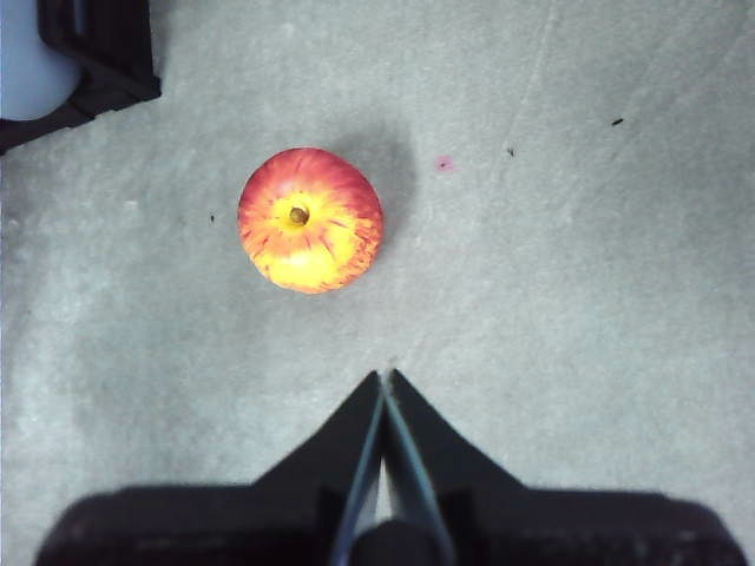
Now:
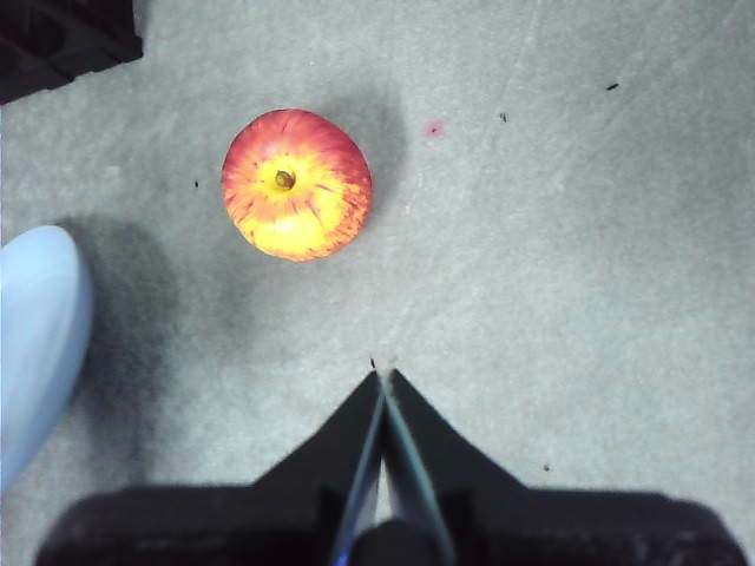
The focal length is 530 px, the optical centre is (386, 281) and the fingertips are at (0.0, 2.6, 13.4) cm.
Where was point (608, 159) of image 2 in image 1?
[614, 192]
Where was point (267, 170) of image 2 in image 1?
[281, 207]
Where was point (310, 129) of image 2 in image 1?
[323, 167]
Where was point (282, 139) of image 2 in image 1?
[296, 177]
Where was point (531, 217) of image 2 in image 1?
[540, 249]
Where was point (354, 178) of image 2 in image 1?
[366, 213]
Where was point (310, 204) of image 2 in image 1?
[324, 239]
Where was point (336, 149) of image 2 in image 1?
[348, 186]
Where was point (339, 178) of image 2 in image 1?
[351, 214]
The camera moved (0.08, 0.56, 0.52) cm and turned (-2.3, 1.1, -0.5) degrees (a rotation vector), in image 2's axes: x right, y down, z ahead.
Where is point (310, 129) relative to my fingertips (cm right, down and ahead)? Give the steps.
Same point in image 1: (323, 167)
Lens distortion: small
With the camera's turn undone = (323, 167) rotated by (2.3, -1.1, 0.5) degrees = (313, 144)
Parallax in y = 144 − 129 = 15 px
Pixels from centre = 144 − 281 = -137 px
Depth = (focal length × move down − pixels from centre × move ahead) / parallax = (530 × 0.56 − (-137) × 0.52) / 15 = (296.8 − (-71.24)) / 15 = 368.04 / 15 = 24.5 cm
Right of the camera = (x − centre x) × depth / focal length = (310 − 386) × 24.5 / 530 = -3.5 cm
Down from the camera = (y − centre y) × depth / focal length = (129 − 281) × 24.5 / 530 = -7.0 cm
Offset = (right, down, depth) − fingertips = (-3.5, -7.0, 24.5) − (0.0, 2.6, 13.4) = (-3.5, -9.6, 11.1) cm
Would the fingertips close on that exact spot? no
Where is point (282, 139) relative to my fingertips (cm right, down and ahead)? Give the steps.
Same point in image 1: (296, 177)
Lens distortion: small
With the camera's turn undone = (296, 177) rotated by (2.3, -1.1, 0.5) degrees = (286, 153)
Parallax in y = 153 − 139 = 14 px
Pixels from centre = 153 − 281 = -128 px
Depth = (focal length × move down − pixels from centre × move ahead) / parallax = (530 × 0.56 − (-128) × 0.52) / 14 = (296.8 − (-66.56)) / 14 = 363.36 / 14 = 26.0 cm
Right of the camera = (x − centre x) × depth / focal length = (282 − 386) × 26.0 / 530 = -5.1 cm
Down from the camera = (y − centre y) × depth / focal length = (139 − 281) × 26.0 / 530 = -7.0 cm
Offset = (right, down, depth) − fingertips = (-5.1, -7.0, 26.0) − (0.0, 2.6, 13.4) = (-5.1, -9.6, 12.6) cm
Would the fingertips close on that exact spot? no
